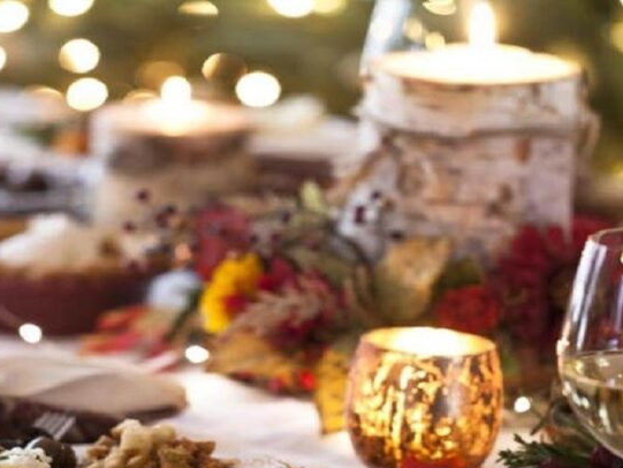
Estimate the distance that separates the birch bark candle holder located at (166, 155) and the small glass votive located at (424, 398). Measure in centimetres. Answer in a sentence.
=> The direct distance between the birch bark candle holder located at (166, 155) and the small glass votive located at (424, 398) works out to 65 cm.
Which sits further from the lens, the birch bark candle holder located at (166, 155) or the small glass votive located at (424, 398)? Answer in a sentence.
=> Of the two, the small glass votive located at (424, 398) and the birch bark candle holder located at (166, 155), the farther is the birch bark candle holder.
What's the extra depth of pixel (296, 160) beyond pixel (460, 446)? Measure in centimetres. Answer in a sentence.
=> Relative to the camera, pixel (296, 160) is deeper than pixel (460, 446) by 114 cm.
